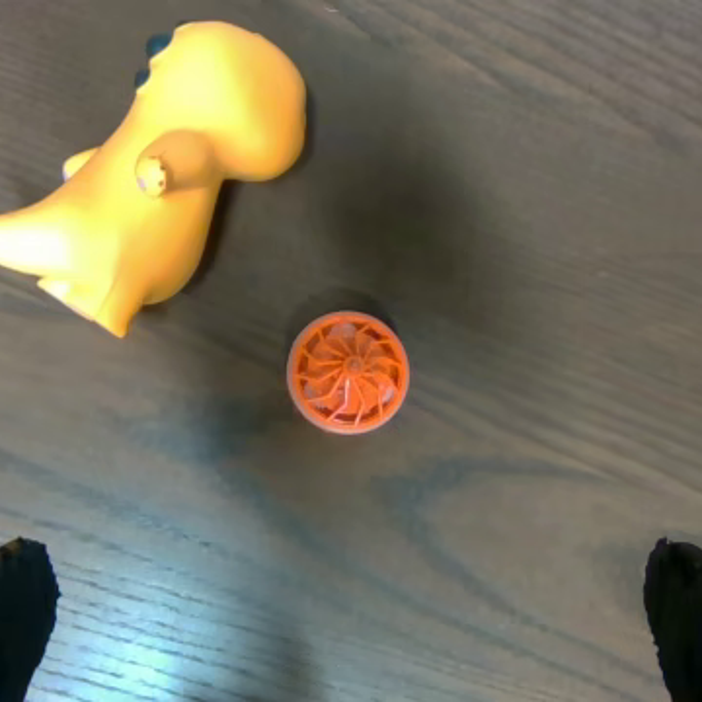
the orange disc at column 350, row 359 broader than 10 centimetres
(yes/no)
No.
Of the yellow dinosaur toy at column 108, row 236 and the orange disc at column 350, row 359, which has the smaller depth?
yellow dinosaur toy
